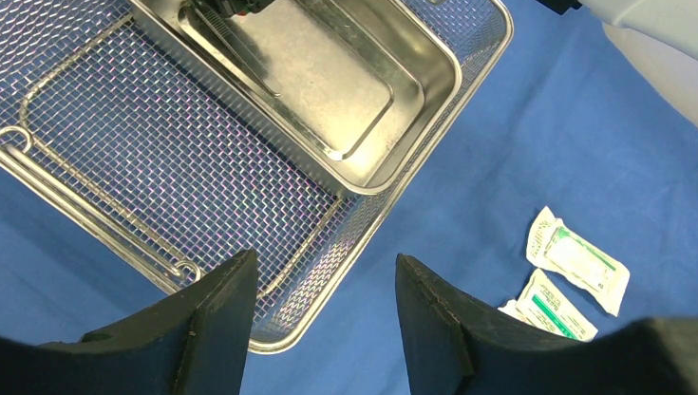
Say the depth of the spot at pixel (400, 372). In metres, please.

It's about 0.321 metres away.

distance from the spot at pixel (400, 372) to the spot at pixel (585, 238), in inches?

The distance is about 9.9 inches.

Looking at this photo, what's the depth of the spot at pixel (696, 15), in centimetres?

It's 14.7 centimetres away.

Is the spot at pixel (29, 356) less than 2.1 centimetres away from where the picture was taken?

No.

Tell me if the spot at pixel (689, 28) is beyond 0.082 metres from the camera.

Yes.

